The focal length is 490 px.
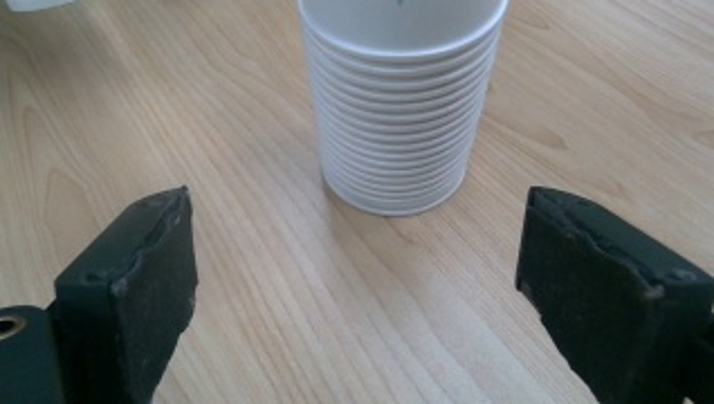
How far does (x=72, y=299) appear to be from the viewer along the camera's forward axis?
0.208 ft

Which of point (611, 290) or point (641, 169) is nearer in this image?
point (611, 290)

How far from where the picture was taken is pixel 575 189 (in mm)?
236

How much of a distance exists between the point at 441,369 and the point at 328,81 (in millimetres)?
117

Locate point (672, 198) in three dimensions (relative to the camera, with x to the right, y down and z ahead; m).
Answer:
(0.142, -0.002, 0.232)

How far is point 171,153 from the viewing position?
0.255 metres

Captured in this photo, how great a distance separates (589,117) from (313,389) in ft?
0.629

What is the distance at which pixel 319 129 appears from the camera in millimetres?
211

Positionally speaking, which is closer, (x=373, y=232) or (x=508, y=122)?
(x=373, y=232)

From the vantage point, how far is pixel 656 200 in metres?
0.232

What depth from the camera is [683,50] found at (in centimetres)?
28.4

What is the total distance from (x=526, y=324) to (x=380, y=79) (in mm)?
115

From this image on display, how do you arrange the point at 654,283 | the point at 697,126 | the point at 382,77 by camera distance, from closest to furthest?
the point at 654,283, the point at 382,77, the point at 697,126

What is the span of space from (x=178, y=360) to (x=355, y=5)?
152mm

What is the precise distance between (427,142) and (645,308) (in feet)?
0.413

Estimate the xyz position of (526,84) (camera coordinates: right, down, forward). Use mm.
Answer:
(92, -65, 274)

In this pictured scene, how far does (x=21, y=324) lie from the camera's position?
0.208 feet

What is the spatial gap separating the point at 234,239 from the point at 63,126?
0.443ft

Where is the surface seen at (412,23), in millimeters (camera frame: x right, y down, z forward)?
(16, -53, 144)

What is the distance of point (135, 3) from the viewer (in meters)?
0.332

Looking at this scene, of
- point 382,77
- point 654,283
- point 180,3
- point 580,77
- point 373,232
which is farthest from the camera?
point 180,3

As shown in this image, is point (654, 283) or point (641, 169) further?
point (641, 169)

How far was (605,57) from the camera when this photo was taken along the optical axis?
28.3 centimetres
